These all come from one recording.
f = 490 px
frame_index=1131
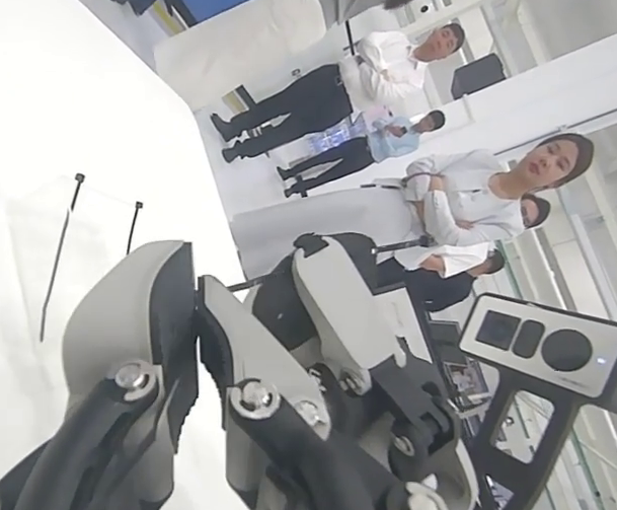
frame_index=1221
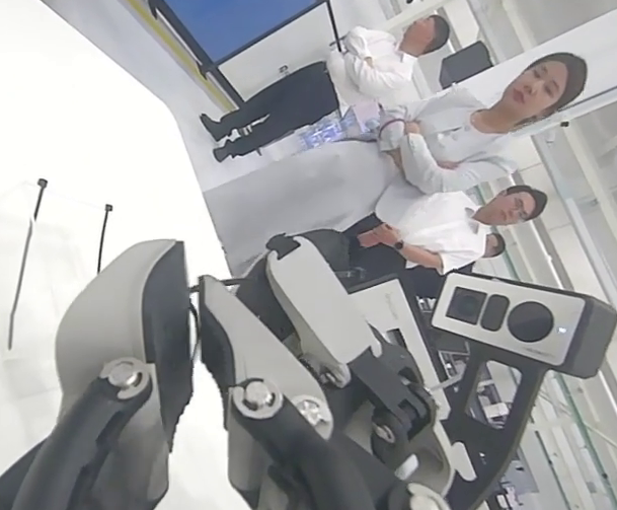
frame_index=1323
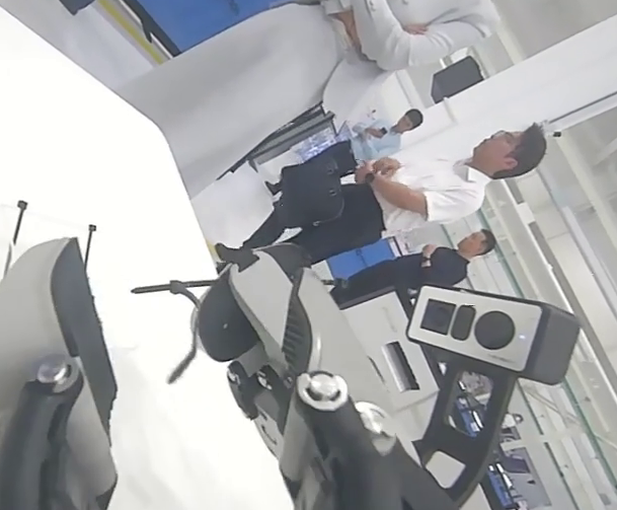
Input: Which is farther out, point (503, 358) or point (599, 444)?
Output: Point (599, 444).
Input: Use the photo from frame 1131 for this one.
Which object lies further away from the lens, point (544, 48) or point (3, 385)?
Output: Point (544, 48).
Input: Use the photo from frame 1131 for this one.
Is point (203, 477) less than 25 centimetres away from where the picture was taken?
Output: No.
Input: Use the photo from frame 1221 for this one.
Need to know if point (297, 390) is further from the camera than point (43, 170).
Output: No.
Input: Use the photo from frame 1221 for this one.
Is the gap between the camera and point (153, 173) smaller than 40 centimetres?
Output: No.
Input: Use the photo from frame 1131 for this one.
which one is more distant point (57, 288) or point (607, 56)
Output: Point (607, 56).
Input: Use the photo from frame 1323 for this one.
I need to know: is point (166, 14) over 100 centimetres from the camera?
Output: Yes.
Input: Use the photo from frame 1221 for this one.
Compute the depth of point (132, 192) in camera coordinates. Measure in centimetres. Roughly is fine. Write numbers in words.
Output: Forty-six centimetres.
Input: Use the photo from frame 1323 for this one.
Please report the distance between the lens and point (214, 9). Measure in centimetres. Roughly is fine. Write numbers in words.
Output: Two hundred sixty-seven centimetres.
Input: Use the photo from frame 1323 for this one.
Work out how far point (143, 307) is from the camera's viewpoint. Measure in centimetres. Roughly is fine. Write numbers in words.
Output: Forty-three centimetres.
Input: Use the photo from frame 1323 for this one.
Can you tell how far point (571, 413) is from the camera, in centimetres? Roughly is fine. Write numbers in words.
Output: Four hundred fifty-eight centimetres.
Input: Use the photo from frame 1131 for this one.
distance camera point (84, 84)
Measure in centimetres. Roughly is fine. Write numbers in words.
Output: Thirty-nine centimetres.
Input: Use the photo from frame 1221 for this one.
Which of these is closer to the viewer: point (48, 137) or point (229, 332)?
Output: Point (229, 332).
